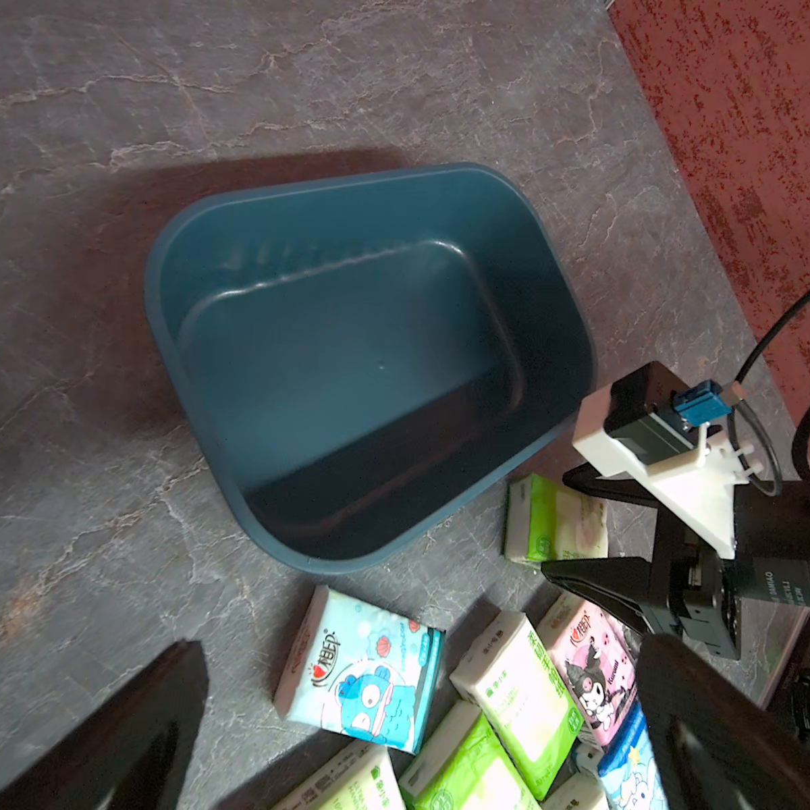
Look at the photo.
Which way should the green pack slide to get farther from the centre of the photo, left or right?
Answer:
Right.
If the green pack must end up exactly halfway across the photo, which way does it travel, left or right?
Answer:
Left.
